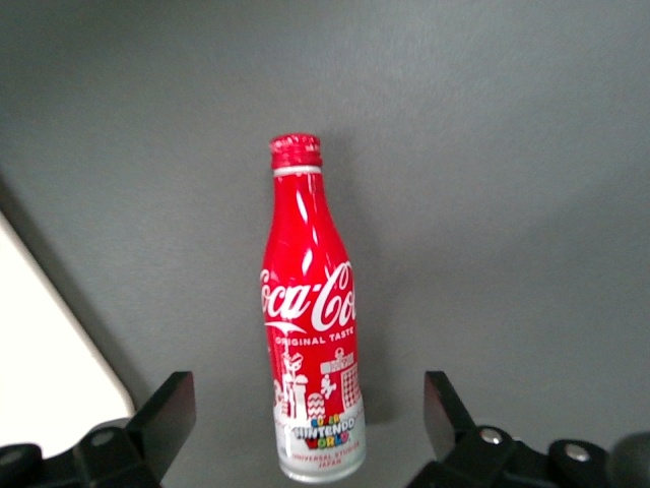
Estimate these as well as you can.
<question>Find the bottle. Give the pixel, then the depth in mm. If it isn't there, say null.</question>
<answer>(307, 305), 198 mm</answer>
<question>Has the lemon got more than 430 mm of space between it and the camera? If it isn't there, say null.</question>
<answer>null</answer>
